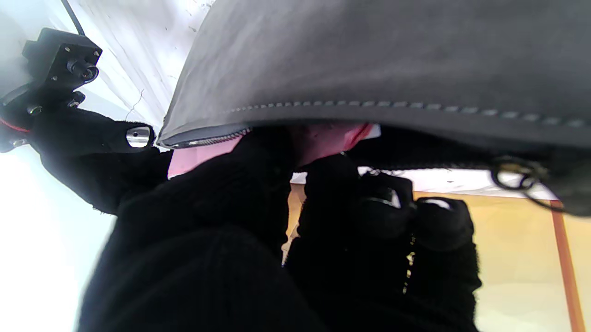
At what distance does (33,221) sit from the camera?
794 millimetres

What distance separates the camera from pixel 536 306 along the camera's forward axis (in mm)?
320

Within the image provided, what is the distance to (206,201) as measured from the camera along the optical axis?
66 millimetres

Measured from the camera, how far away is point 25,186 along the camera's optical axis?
0.766 m

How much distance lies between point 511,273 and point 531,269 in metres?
0.024

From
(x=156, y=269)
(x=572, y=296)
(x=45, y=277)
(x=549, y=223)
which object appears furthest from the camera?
(x=45, y=277)

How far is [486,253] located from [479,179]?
11.7 centimetres

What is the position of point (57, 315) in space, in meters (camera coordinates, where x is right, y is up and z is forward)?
(-0.826, -0.515, 0.864)

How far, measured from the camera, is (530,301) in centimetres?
32.7

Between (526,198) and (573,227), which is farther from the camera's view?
(526,198)

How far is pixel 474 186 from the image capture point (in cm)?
42.1

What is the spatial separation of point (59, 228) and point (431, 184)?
1133 mm

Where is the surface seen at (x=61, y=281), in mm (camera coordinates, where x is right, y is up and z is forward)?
(-808, -395, 863)

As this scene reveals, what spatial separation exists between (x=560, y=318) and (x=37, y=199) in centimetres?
125.0

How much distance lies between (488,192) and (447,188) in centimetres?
6.2

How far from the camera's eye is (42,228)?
2.662ft

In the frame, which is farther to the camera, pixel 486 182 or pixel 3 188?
pixel 3 188

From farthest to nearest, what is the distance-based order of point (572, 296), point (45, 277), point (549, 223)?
point (45, 277) → point (549, 223) → point (572, 296)

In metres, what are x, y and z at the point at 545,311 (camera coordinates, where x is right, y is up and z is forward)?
(0.319, -0.182, 0.311)

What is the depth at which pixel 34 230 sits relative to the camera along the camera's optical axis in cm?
79.7

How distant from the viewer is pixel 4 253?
29.60 inches

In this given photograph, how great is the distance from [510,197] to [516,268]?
0.384ft
